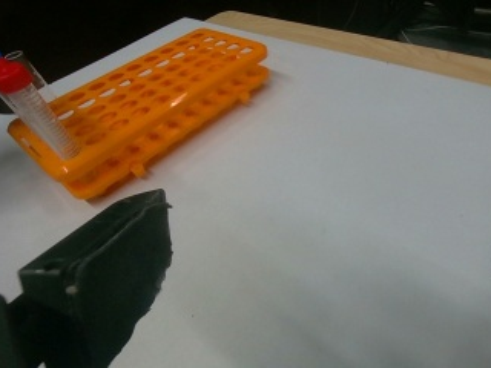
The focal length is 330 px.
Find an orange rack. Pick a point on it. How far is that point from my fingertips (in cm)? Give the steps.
Where the fingertips would meet: at (323, 209), depth ≈ 11.2 cm
Orange rack: at (129, 114), depth ≈ 30.1 cm
Ahead = object depth - fingertip depth = 30.1 - 11.2 = 18.9 cm
Right of the fingertips ≈ -16.1 cm
Down from the fingertips ≈ -7.2 cm
Straight-line distance = sqrt(ahead^2 + right^2 + down^2) = sqrt(18.9^2 + (-16.1)^2 + (-7.2)^2) = 25.9 cm
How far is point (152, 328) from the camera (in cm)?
21.1
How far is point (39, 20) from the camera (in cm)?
83.2
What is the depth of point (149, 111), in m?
0.303
